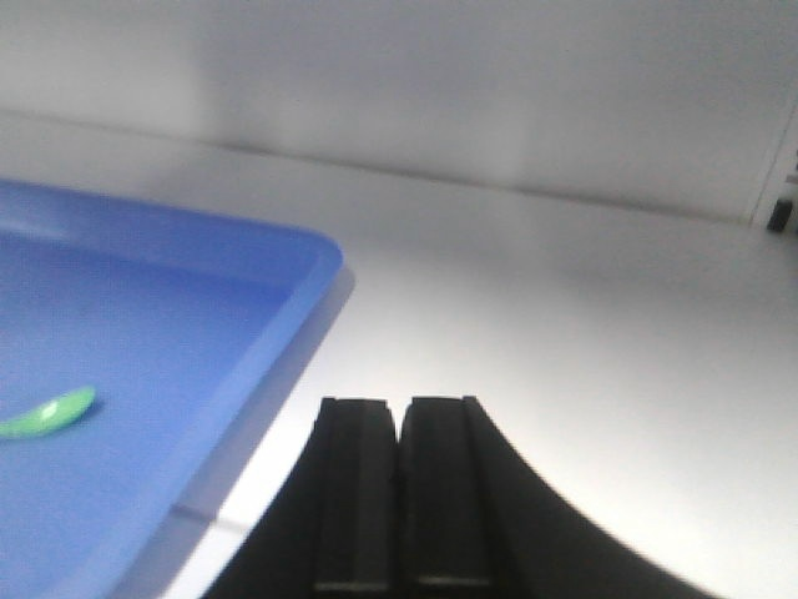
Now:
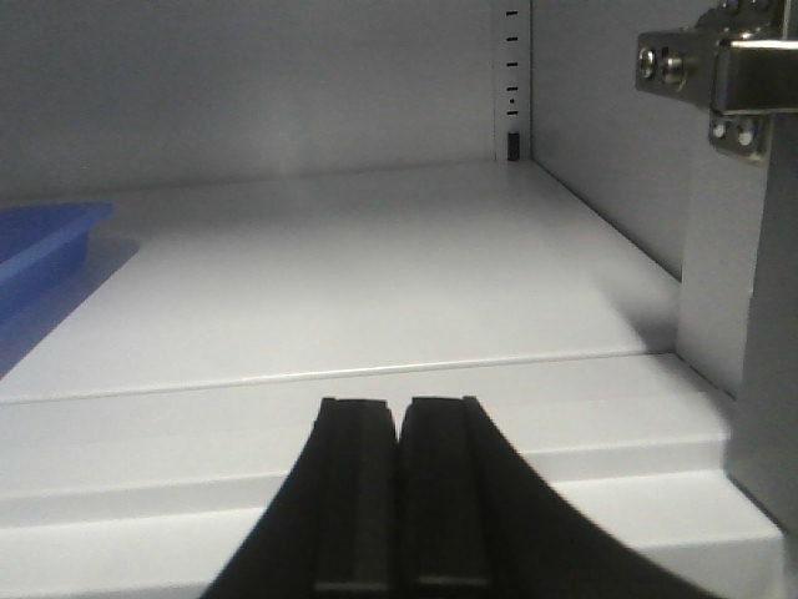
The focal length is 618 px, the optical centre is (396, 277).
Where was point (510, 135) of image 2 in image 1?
[780, 204]
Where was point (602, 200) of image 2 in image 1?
out of view
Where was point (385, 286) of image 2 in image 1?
[616, 458]
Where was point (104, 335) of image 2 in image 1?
hidden
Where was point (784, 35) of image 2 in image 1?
out of view
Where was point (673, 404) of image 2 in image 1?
out of view
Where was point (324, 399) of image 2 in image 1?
on the gripper
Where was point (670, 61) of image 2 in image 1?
out of view
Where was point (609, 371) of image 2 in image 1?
out of view
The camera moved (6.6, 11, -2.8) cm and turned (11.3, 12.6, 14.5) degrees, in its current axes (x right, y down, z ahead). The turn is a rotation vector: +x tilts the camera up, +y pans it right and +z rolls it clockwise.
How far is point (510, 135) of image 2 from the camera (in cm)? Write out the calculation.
Same point in image 1: (780, 204)
Lens distortion: small
With the camera's turn undone = (780, 204) rotated by (-11.3, -12.6, -14.5) degrees = (597, 259)
Disparity in y = 259 − 135 = 124 px
Pixels from centre = 259 − 277 = -18 px
Depth = (focal length × move down − pixels from centre × move ahead) ÷ disparity = (618 × 11 − (-18) × (-2.8)) ÷ 124 = (6798 − 50.4) ÷ 124 = 6747.6 ÷ 124 = 54.4 cm
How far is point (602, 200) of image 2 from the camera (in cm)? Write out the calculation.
Same point in image 1: out of view, so can't triangulate
Depth ≈ 37.7 cm
